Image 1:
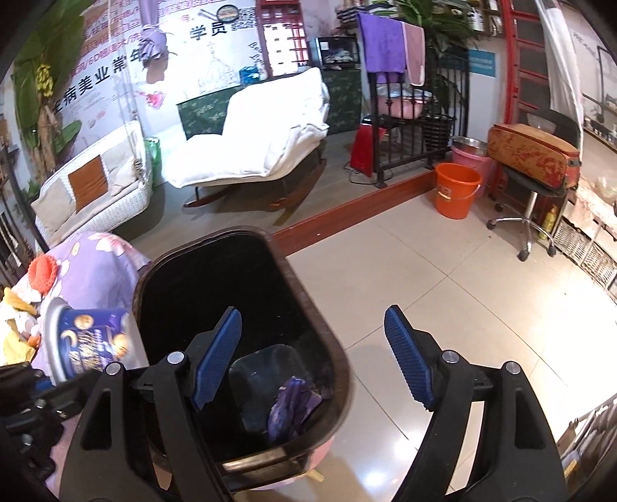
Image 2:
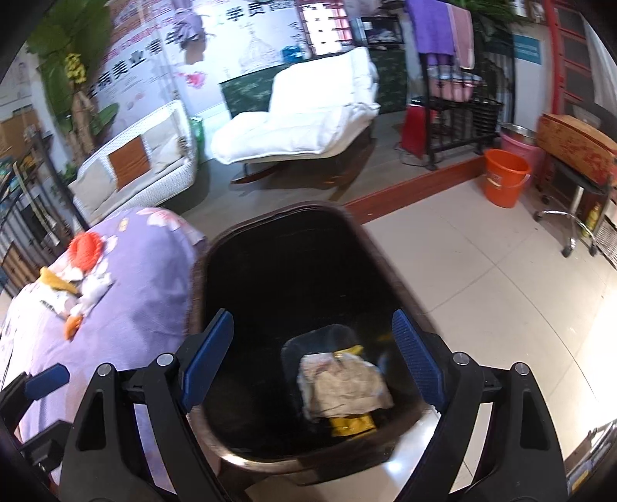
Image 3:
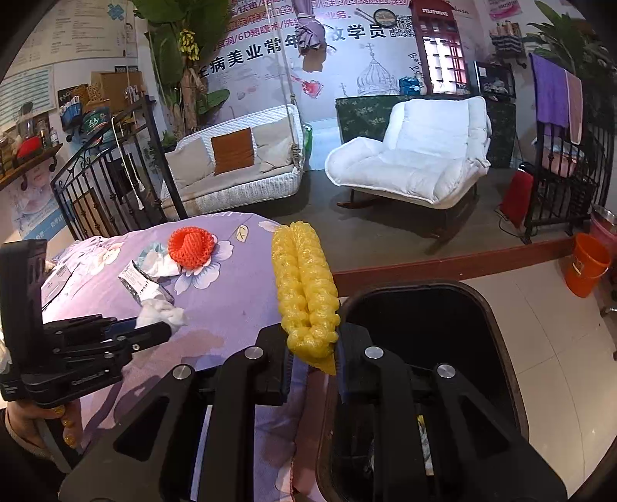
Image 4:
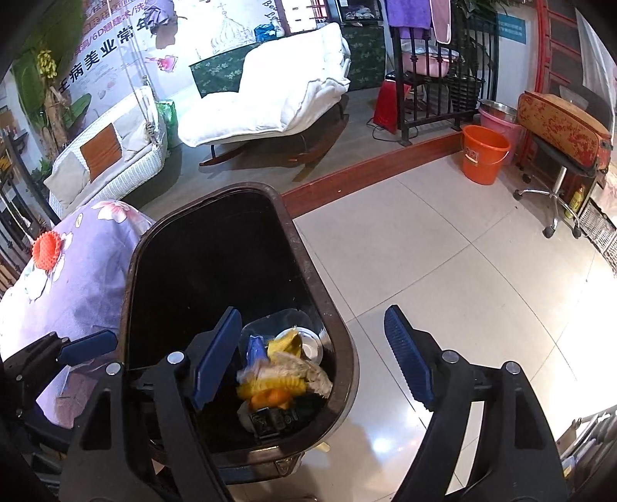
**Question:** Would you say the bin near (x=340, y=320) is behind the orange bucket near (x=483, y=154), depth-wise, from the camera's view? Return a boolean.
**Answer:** false

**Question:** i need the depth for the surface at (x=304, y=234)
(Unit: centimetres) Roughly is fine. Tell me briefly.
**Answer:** Maybe 105 cm.

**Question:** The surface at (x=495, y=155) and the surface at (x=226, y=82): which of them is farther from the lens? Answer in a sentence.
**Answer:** It's the surface at (x=226, y=82).

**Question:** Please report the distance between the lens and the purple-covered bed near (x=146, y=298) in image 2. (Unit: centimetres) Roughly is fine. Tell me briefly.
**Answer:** 22 cm or so.

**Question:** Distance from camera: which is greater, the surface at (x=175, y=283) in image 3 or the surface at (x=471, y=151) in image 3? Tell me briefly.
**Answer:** Probably the surface at (x=471, y=151) in image 3.

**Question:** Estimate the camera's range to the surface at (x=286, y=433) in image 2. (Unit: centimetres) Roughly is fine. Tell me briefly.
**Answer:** 28 cm.

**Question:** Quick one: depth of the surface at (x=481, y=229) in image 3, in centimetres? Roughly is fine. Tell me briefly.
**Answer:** About 109 cm from the camera.

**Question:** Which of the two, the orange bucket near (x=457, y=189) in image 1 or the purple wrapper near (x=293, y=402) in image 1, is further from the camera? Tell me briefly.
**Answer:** the orange bucket

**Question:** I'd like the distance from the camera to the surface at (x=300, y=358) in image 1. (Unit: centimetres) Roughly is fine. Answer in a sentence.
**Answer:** I'd estimate 47 cm.

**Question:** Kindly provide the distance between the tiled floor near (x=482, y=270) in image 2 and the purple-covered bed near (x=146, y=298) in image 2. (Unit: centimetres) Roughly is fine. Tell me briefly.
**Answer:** Roughly 109 cm in a straight line.

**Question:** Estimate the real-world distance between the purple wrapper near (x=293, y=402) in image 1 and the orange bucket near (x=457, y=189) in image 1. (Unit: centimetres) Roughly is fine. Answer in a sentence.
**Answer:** I get 124 cm.

